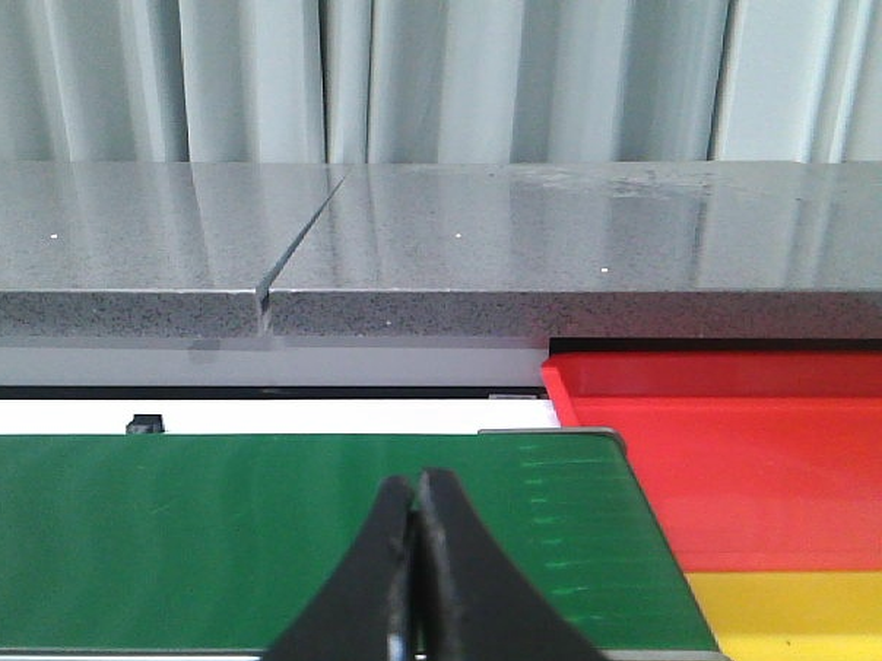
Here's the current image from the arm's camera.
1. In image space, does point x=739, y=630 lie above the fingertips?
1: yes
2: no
2
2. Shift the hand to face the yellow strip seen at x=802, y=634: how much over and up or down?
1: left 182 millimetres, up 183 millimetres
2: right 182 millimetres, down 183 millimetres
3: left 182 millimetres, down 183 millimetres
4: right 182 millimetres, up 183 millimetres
2
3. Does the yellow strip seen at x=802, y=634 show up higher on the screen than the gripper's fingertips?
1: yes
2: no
2
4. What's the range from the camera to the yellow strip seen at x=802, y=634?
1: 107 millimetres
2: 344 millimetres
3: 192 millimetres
2
